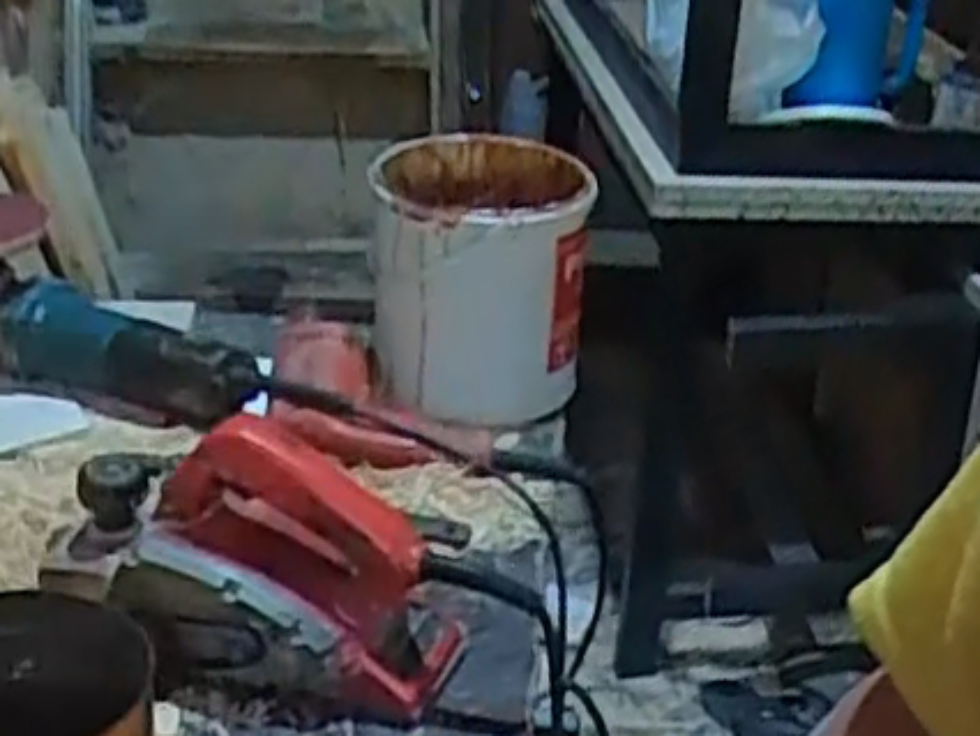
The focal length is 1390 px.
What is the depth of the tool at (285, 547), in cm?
83.1
